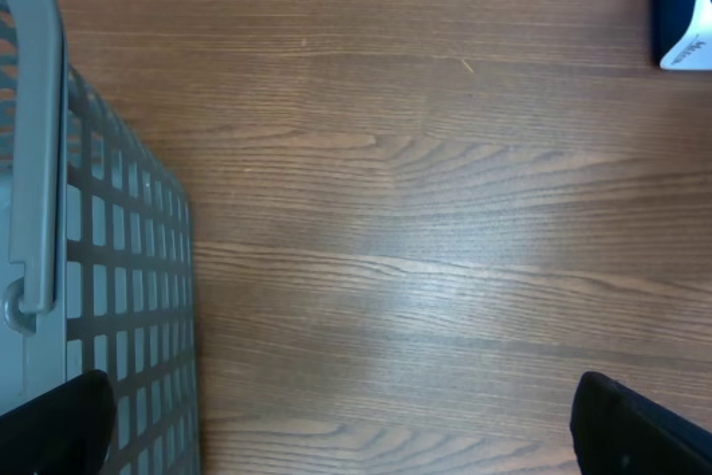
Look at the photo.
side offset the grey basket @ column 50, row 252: 0.109 meters left
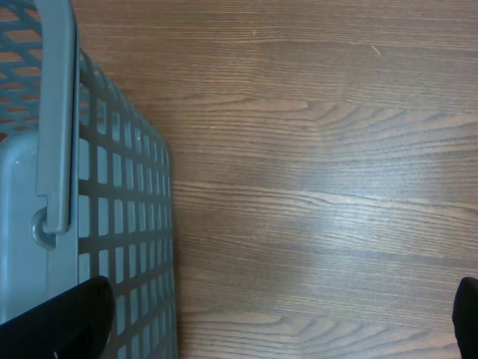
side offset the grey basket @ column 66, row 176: 0.109 meters left
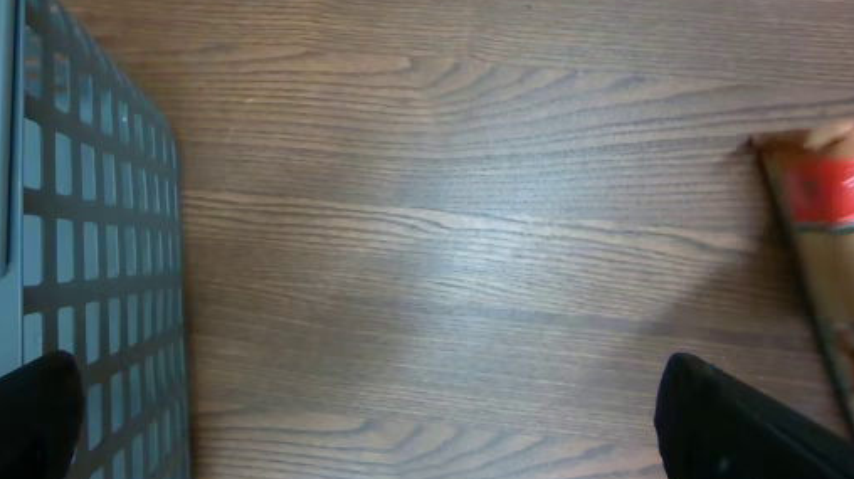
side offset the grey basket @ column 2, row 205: 0.110 meters left
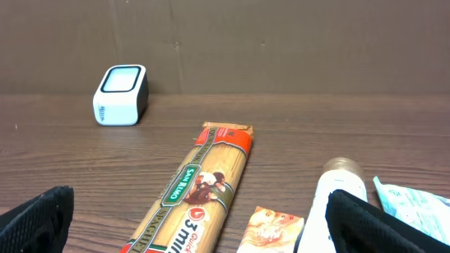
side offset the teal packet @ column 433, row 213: 0.235 meters right
